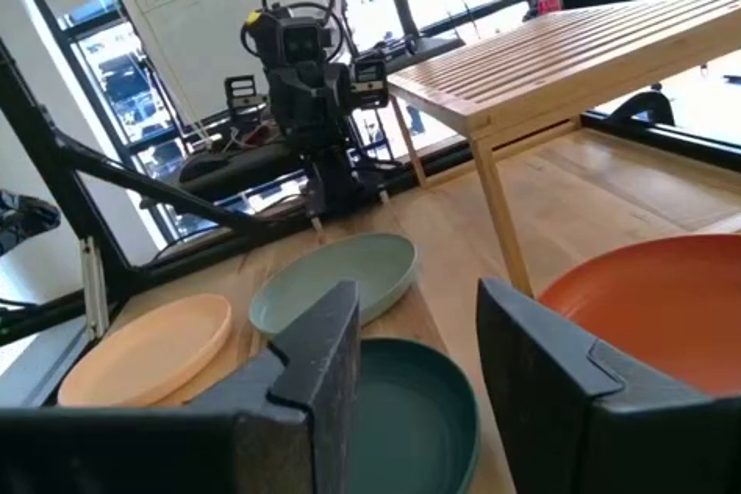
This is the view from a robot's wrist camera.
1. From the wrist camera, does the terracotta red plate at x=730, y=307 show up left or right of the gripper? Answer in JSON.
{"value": "right"}
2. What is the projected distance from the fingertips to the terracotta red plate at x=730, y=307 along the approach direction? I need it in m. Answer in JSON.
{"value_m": 0.178}
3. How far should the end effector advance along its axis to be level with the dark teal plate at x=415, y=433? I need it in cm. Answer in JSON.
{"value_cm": 15.0}
